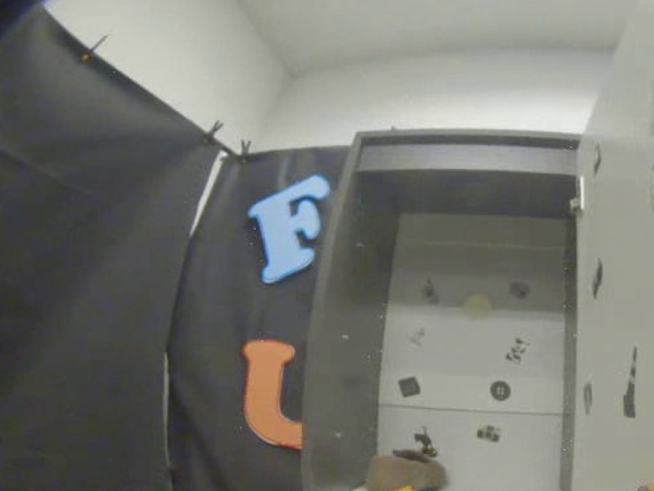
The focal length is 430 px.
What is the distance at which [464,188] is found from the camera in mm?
724

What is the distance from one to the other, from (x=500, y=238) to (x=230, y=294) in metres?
0.799

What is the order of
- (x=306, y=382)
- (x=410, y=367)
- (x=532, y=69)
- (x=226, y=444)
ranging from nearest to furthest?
(x=306, y=382) < (x=410, y=367) < (x=226, y=444) < (x=532, y=69)

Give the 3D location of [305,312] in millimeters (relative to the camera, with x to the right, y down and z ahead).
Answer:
(-62, 197, 1138)

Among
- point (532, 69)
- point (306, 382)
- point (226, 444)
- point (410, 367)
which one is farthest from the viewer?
point (532, 69)

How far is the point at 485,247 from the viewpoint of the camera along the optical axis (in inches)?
32.73

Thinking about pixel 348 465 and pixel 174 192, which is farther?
pixel 174 192

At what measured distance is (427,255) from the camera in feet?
2.849

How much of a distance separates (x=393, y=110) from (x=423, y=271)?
56.05 inches

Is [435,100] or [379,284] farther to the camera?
[435,100]

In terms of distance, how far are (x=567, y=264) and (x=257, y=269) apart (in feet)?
2.815

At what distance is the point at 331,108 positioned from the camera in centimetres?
219.6

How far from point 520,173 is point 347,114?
1659 mm

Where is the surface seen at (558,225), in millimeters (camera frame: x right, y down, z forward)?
(475, -62, 797)

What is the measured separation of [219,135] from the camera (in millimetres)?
1508

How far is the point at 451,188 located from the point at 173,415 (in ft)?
3.509

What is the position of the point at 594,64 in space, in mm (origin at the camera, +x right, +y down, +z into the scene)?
(1209, -1186, 1732)

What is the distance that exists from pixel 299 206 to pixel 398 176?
0.612 m

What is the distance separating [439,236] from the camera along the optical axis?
88.0 cm

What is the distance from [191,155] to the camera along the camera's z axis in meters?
1.384

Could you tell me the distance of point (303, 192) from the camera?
4.274 feet

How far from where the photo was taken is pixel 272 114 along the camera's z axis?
2.376 metres

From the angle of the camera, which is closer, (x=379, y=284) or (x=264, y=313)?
(x=379, y=284)
